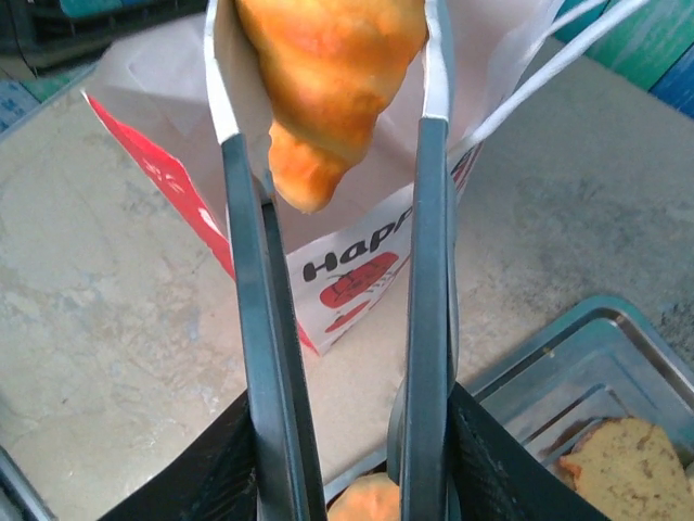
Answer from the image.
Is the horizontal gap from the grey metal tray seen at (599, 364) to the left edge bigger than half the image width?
yes
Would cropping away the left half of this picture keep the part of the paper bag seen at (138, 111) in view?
no
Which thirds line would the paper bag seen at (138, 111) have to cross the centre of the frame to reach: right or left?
right
